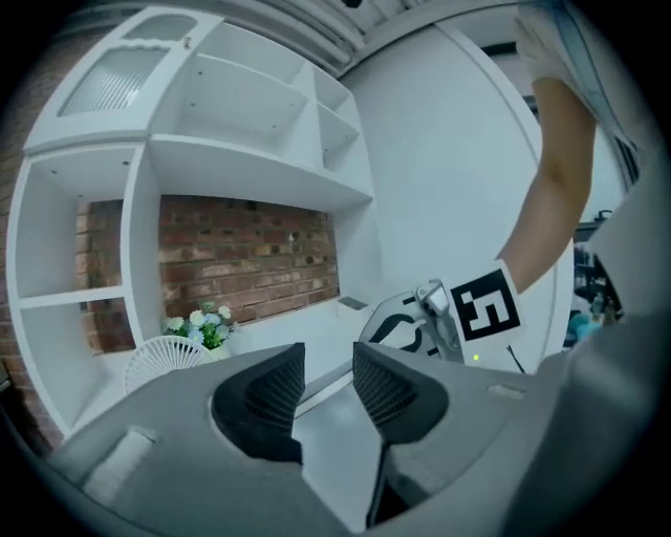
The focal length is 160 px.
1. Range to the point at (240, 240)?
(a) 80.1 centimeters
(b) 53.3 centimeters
(b)
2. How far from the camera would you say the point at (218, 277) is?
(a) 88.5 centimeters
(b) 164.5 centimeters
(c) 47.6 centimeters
(c)
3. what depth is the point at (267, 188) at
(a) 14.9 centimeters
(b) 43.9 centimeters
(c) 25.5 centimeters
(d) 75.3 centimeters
(b)
